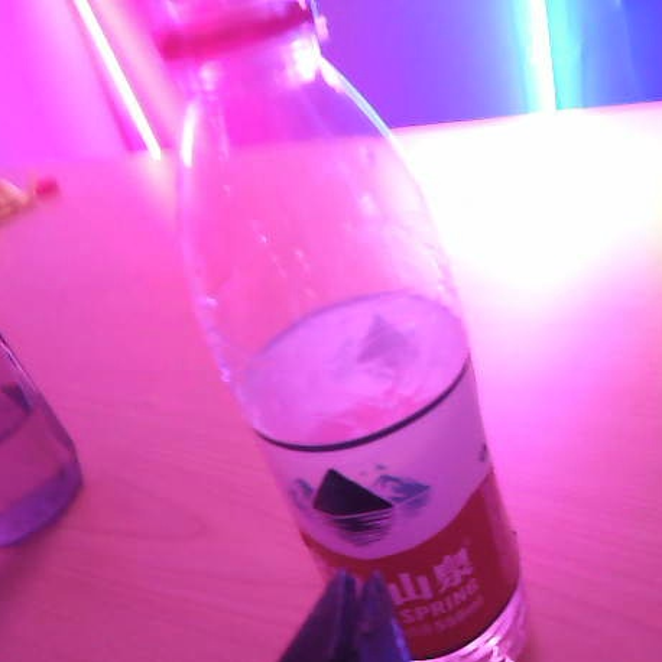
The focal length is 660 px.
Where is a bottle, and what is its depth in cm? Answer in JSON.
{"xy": [325, 297], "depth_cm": 14.2}
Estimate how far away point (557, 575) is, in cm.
25.4
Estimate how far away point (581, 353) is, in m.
0.362
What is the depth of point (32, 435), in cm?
32.5
